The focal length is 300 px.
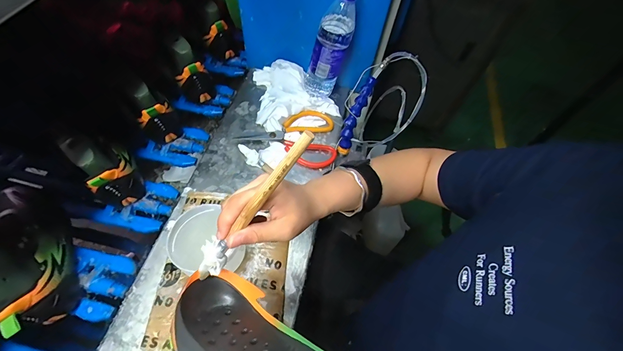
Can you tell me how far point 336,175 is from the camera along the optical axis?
1.175 feet

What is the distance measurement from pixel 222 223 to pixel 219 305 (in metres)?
0.102

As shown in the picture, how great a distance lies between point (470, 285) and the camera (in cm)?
23.2

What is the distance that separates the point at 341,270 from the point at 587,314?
1.282 ft

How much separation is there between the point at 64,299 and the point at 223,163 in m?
0.301

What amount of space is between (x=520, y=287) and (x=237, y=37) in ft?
2.464

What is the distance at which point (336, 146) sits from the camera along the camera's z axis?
58.5 cm

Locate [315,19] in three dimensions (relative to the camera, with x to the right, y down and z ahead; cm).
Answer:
(0.8, -30.8, 58.3)

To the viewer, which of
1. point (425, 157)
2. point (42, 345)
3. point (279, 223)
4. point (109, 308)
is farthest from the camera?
point (42, 345)

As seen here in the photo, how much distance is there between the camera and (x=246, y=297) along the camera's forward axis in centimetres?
31.1

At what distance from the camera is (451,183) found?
0.337m

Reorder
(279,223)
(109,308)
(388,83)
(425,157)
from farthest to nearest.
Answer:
(388,83) → (109,308) → (425,157) → (279,223)

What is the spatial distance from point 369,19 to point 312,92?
18.1 cm

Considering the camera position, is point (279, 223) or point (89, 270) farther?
point (89, 270)

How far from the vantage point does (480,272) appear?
0.761 ft

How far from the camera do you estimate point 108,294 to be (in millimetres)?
449

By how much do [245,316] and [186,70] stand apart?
0.481 meters

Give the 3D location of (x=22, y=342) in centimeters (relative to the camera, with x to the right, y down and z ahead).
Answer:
(-41.2, 23.8, 42.2)

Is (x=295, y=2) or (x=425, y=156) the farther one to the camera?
(x=295, y=2)

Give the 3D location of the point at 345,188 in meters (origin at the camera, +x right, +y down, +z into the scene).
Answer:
(0.040, 0.015, 0.346)

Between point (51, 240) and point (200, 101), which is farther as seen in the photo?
point (200, 101)

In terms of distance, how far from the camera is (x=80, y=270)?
0.469 m

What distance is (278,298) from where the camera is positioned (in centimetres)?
42.2
